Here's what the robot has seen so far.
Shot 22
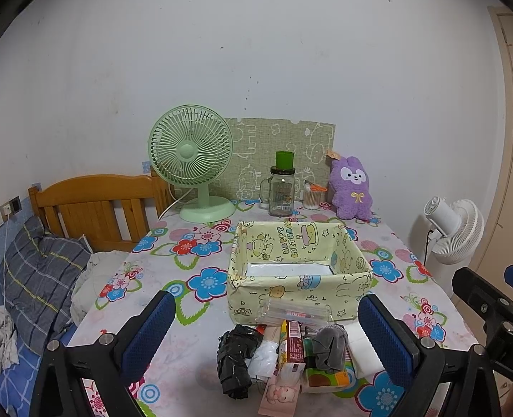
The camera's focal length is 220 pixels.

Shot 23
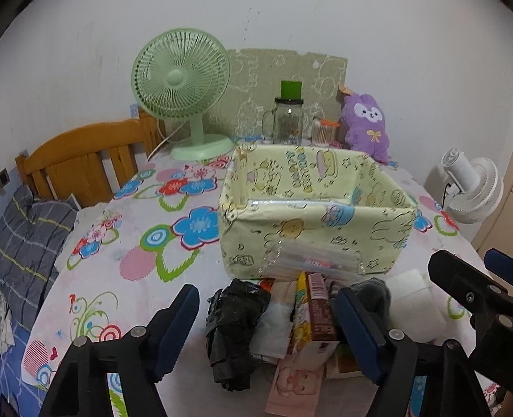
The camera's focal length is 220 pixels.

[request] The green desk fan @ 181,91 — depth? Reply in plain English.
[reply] The camera is 39.0 cm from the green desk fan @ 181,91.
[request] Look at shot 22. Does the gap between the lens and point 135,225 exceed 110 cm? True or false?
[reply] false
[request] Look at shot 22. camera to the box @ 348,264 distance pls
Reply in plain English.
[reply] 32.6 cm.
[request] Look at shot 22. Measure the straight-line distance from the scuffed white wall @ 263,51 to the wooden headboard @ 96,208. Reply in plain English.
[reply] Somewhere around 90.2 cm.
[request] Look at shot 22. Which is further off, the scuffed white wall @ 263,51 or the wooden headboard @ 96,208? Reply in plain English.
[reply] The farther one is the wooden headboard.
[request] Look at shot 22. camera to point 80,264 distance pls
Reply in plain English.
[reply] Depth: 67.2 cm.
